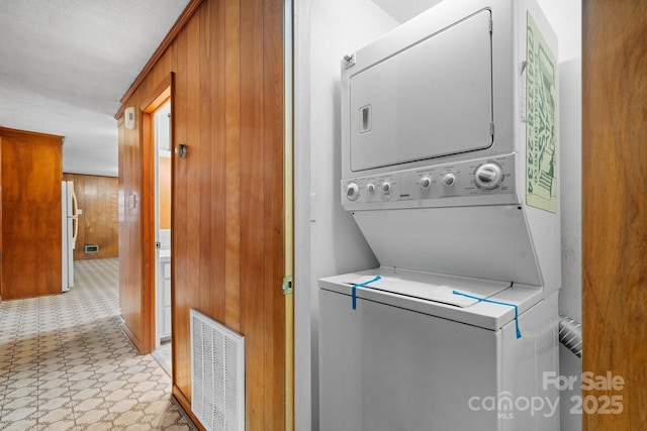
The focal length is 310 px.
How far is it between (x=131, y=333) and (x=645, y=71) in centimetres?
383

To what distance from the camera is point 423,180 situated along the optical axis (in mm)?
1123

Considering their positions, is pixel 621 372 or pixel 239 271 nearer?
pixel 621 372

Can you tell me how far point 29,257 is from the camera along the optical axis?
4633 mm

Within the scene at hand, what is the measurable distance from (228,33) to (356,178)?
0.95 meters

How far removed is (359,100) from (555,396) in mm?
1445

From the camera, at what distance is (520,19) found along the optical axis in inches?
37.3

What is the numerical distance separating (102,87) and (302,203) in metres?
2.84

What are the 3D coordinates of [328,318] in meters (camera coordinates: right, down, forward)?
(0.02, 0.43, 1.31)

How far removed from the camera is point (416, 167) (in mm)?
1169

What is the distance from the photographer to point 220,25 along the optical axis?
1592mm

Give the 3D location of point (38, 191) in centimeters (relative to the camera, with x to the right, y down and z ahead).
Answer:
(-423, -36, 467)

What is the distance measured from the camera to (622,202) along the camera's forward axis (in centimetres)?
46

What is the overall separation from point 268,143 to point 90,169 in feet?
28.4

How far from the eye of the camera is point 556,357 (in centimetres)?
124

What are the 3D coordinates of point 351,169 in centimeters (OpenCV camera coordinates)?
(13, -21, 142)

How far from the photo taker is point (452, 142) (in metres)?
1.06

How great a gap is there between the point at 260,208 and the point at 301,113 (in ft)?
1.38

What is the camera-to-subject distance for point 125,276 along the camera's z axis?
11.2 feet

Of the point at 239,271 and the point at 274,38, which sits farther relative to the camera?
the point at 239,271

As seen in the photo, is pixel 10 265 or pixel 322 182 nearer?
pixel 322 182

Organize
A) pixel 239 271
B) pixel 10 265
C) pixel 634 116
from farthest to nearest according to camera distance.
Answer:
pixel 10 265, pixel 239 271, pixel 634 116

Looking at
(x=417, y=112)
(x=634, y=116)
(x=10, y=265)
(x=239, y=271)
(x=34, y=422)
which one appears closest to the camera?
(x=634, y=116)
